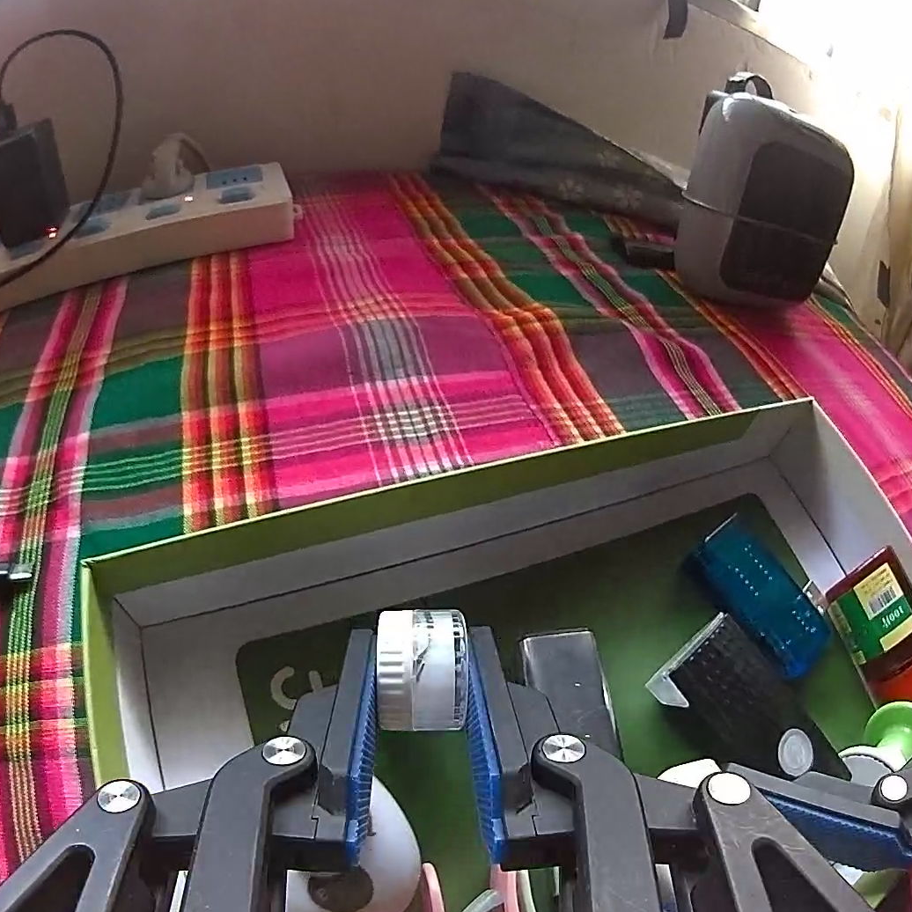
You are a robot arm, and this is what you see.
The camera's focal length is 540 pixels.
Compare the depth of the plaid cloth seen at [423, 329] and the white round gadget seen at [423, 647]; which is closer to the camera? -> the white round gadget
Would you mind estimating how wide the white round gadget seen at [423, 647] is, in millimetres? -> 19 millimetres
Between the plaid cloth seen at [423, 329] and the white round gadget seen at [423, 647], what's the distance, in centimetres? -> 14.8 centimetres
